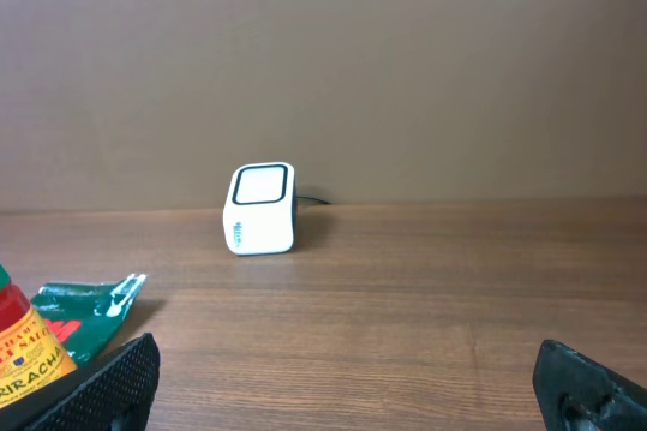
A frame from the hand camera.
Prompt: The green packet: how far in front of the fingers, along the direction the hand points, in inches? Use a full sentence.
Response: Measured along the approach axis, the fingertips are short of the green packet by 9.8 in.

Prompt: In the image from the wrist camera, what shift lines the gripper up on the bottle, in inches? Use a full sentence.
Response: To face the bottle head-on, the hand should translate 7.6 in to the left and 3.9 in down.

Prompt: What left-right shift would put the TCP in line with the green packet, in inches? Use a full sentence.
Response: Compared with the fingertips, the green packet sits off to the side by 10.8 in to the left.

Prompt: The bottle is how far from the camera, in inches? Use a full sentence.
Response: The camera's distance to the bottle comes out to 8.9 in.

